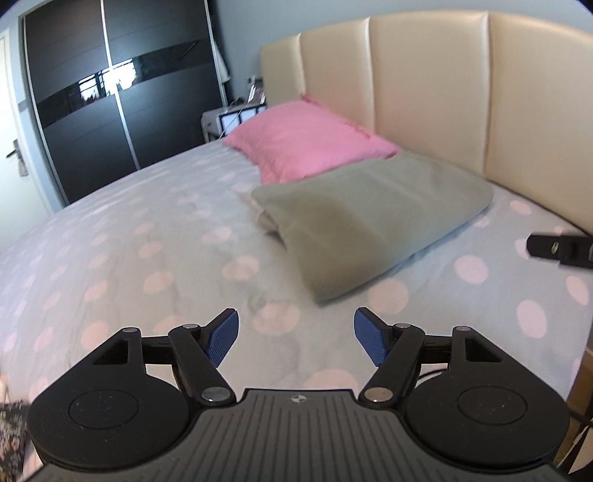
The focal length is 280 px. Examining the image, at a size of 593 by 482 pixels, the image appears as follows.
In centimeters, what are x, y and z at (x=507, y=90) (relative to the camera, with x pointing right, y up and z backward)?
(57.6, 43.8, -50.7)

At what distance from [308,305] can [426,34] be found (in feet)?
2.863

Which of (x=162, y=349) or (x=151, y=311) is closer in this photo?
(x=162, y=349)

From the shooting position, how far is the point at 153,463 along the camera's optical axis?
3.6 centimetres

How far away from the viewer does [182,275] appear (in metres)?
0.520

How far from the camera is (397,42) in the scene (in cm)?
70.7

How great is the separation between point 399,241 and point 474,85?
600 millimetres

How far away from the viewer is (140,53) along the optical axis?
1570mm

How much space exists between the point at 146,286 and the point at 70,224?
777 millimetres

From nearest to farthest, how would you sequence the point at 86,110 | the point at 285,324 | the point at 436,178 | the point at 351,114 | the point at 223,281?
the point at 285,324
the point at 223,281
the point at 436,178
the point at 351,114
the point at 86,110

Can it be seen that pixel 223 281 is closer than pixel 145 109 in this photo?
Yes

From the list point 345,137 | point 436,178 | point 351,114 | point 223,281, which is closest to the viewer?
point 223,281

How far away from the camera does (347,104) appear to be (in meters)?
1.058

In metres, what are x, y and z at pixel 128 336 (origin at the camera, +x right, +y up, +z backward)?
(-0.062, -0.031, -0.082)

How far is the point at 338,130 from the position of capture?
2.661 ft

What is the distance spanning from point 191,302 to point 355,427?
1.492 feet

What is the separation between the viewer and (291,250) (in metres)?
0.417

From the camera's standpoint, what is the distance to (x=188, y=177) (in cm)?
101.3

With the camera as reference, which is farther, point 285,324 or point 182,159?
point 182,159

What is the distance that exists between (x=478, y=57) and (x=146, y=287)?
1033 mm

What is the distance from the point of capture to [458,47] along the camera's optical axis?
0.550m

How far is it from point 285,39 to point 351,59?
506mm

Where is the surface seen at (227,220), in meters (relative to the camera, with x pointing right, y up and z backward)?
(-0.180, 0.071, -0.676)
